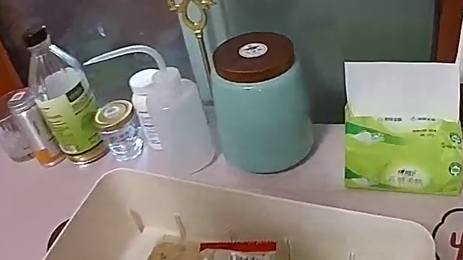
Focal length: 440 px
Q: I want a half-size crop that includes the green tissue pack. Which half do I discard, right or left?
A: left
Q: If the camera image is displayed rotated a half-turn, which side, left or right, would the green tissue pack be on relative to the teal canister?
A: left
